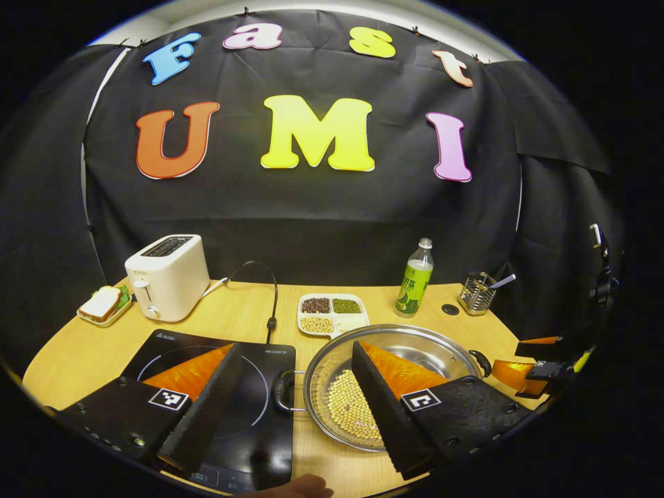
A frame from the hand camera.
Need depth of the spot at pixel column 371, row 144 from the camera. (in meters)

0.593 meters

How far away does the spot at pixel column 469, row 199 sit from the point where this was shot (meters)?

0.653 meters

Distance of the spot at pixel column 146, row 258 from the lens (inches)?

12.7 inches

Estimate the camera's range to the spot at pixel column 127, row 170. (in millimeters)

449 millimeters

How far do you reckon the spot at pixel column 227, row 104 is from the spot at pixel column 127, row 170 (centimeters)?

42.0 centimeters

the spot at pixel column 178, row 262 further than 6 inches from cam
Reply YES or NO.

YES

